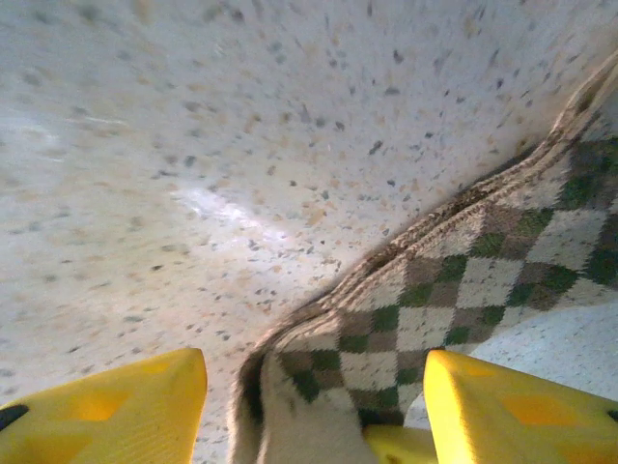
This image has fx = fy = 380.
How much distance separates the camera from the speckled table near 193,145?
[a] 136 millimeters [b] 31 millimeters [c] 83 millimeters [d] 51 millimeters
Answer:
c
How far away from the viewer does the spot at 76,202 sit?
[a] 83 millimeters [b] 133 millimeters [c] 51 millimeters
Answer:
a
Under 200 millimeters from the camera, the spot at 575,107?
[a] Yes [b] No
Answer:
a
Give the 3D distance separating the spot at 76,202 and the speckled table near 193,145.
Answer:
29 millimeters
